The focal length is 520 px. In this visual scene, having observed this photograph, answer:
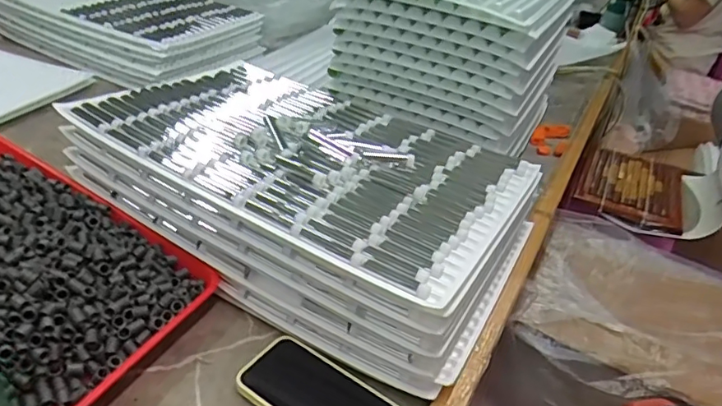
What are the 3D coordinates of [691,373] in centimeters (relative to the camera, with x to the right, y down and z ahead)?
(53.2, 27.5, 84.3)

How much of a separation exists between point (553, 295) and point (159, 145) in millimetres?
722

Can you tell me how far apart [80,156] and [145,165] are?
0.402ft

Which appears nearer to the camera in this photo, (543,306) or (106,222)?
(106,222)

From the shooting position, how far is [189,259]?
0.566 metres

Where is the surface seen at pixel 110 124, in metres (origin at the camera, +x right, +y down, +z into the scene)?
(-0.281, -0.088, 0.586)

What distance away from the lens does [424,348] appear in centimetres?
46.0

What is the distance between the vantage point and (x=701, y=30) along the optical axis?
2.184m

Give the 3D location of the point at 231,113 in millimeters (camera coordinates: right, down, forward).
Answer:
(-162, -113, 655)

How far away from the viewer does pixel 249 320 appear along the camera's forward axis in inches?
22.19

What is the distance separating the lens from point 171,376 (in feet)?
1.617

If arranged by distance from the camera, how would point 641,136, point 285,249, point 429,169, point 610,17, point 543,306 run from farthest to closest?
point 641,136 > point 610,17 > point 543,306 > point 429,169 > point 285,249

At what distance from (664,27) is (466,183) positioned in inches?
83.14

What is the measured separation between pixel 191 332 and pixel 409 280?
0.243m

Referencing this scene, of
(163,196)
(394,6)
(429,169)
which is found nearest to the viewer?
(163,196)

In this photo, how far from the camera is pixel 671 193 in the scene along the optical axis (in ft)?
4.327

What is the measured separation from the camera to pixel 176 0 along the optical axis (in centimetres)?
118.2

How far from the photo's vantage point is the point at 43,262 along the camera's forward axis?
50.1 centimetres

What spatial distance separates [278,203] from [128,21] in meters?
0.741

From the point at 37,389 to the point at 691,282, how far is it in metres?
1.125

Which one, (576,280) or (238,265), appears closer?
(238,265)

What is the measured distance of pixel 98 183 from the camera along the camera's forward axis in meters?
0.613

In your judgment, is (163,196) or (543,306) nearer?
(163,196)
